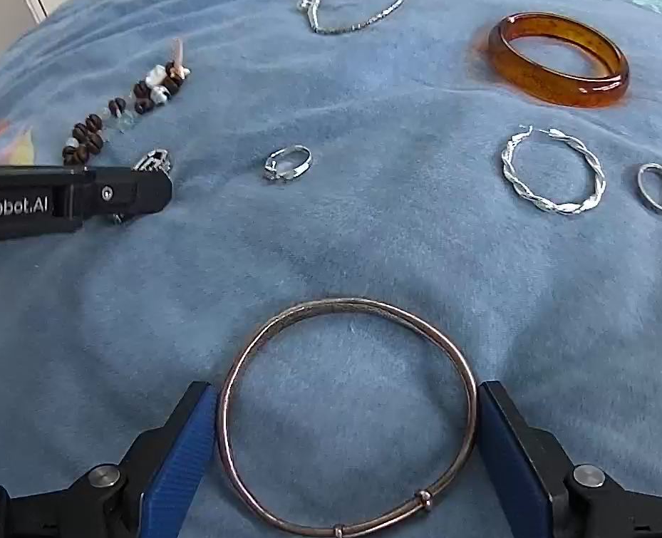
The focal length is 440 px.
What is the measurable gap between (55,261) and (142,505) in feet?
0.48

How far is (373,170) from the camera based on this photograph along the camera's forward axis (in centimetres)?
15.7

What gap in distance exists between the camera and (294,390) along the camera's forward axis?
4.74 inches

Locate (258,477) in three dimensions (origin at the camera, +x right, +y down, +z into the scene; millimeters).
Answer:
(-20, 56, 108)

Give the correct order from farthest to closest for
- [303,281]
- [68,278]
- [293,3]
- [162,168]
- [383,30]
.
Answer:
[293,3] → [383,30] → [162,168] → [68,278] → [303,281]

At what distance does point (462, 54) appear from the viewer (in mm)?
192

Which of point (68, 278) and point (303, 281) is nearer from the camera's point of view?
point (303, 281)

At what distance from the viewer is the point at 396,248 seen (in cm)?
13.7

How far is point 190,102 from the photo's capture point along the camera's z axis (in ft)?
0.69

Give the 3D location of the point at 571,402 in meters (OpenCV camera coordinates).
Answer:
(0.062, 0.035, 0.098)

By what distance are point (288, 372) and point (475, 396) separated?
53mm

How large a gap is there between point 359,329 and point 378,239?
0.03m

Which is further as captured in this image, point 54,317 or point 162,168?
point 162,168

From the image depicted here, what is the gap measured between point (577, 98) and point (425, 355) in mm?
138

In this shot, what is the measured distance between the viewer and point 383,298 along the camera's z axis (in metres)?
0.13

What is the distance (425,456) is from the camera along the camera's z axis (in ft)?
0.34

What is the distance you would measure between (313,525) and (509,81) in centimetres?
19.1

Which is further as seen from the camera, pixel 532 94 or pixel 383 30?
pixel 383 30

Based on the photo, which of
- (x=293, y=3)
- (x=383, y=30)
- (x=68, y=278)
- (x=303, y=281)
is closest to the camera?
(x=303, y=281)

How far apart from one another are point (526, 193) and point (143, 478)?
0.14 meters

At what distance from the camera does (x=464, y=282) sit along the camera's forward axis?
0.13 metres

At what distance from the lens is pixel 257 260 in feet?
0.48

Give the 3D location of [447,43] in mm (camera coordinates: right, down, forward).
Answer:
(59, -116, 198)
